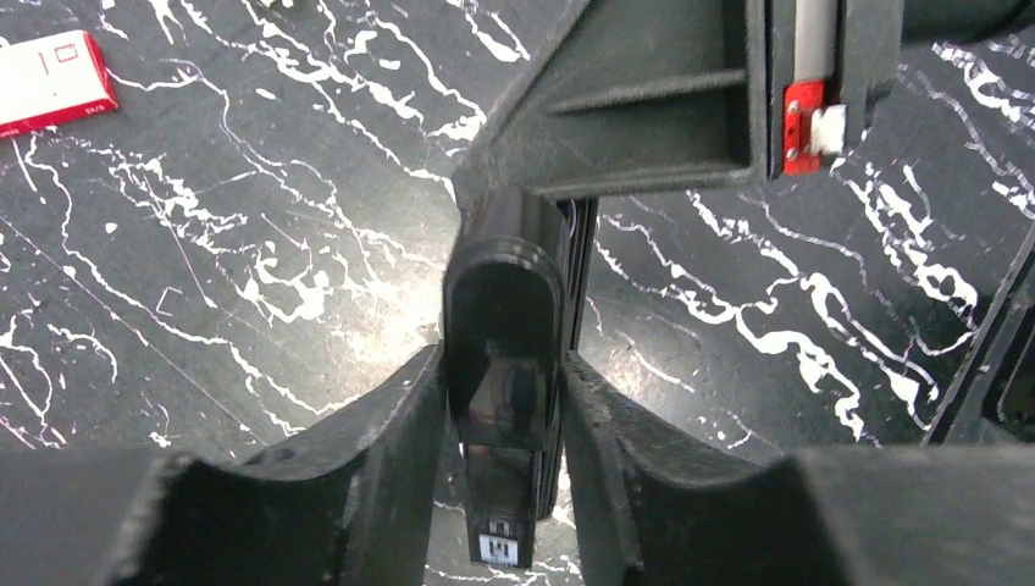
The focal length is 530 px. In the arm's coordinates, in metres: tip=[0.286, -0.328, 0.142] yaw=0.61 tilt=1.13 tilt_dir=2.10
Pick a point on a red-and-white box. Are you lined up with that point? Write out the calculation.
Red-and-white box: pixel (55, 84)
Spot straight below the gripper: (499, 360)
Error right in the picture ≈ -0.202 m
Error up in the picture ≈ 0.141 m
Picture right, in the arm's axes = (cos(yaw), sin(yaw)) = (cos(0.61), sin(0.61)) = (0.820, 0.573)
Picture up, in the arm's axes = (-sin(yaw), cos(yaw)) = (-0.573, 0.820)
Move = error right × picture right + error up × picture up = -0.202 × (0.820, 0.573) + 0.141 × (-0.573, 0.820) = (-0.246, 0.000) m
Goal = tip + move = (0.286, -0.328) + (-0.246, 0.000) = (0.040, -0.328) m
Distance to move = √((-0.246)² + 0.000²) = 0.246 m
Lined up (within 0.02 m)? 0.246 ≥ 0.02, so no
